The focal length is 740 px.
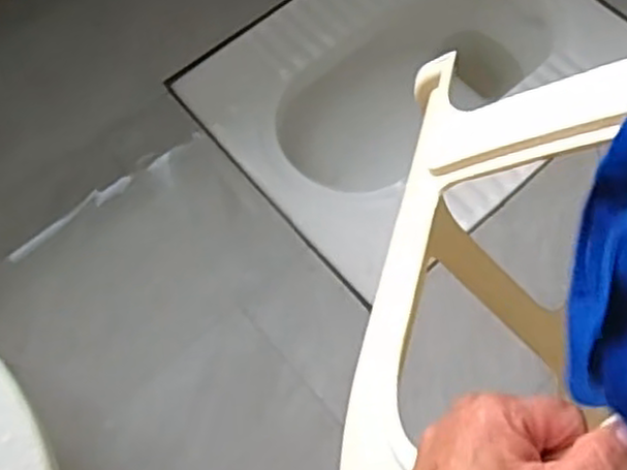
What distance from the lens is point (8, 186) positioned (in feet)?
3.593

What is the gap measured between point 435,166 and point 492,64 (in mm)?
578

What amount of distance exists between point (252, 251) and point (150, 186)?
175mm

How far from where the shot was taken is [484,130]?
0.589 metres

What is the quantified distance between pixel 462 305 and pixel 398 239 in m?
0.271

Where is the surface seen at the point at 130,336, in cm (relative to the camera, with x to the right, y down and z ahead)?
(-20.9, 11.1, 91.3)

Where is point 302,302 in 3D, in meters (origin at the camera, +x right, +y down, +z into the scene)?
(-0.011, 0.076, 0.927)

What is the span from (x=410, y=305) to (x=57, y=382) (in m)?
0.482

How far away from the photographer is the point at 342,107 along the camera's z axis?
3.502 ft

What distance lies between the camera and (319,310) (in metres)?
0.921

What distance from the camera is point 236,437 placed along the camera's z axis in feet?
2.861

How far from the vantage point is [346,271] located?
93.9 centimetres

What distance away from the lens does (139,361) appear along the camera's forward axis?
904 millimetres

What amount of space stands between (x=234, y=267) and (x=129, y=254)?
0.139 metres

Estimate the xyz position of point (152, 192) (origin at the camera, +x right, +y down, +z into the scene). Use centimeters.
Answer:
(-21.1, -6.1, 101.2)

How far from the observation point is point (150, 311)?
926mm

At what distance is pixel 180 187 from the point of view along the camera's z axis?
1.006 meters
